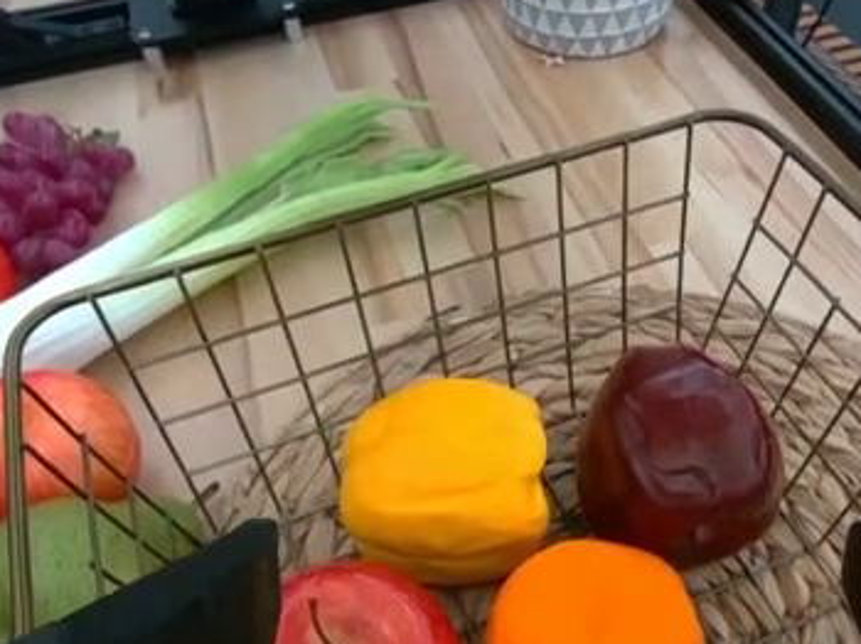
**Question:** If the leek and the dark red apple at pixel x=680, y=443 were lined up directly in front of the lens without changing how far each is from it, which would stay fully visible, the leek or the dark red apple?
**Answer:** the dark red apple

**Question:** If depth is the z coordinate along the optical axis, pointing away from the lens, is the depth of the leek higher than that of the orange at pixel x=596, y=632?
**Answer:** yes

**Question:** Suppose the yellow pepper at pixel x=444, y=505 got nudged directly toward the leek. Would it move to the right or left in the image?
**Answer:** left

**Question:** Sorting the dark red apple and the leek by pixel x in descending order, which comes first, the dark red apple or the leek?
**Answer:** the dark red apple

**Question:** If objects were handed over in order from the top of the image to the bottom, which of the orange at pixel x=596, y=632 or the leek would be handed over first?
**Answer:** the leek

**Question:** Were this image turned on its side clockwise, would the yellow pepper at pixel x=444, y=505 be shown below or above the orange at pixel x=596, y=632?
**Answer:** above

